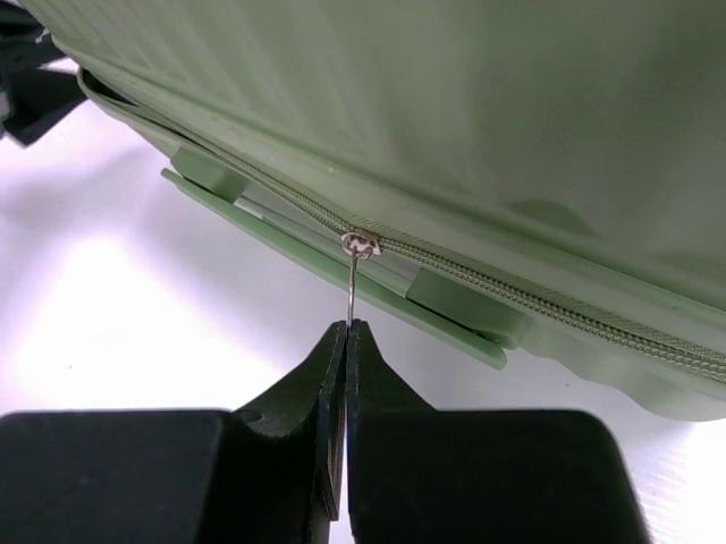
camera depth of the point at x=48, y=381 (meters) ... 0.364
farther from viewpoint the point at x=263, y=271 vs the point at x=344, y=388 ... point at x=263, y=271
less depth (the point at x=303, y=388 vs the point at x=79, y=170) ... point at x=303, y=388
nearer item, the point at x=7, y=239 vs the point at x=36, y=122 ... point at x=36, y=122
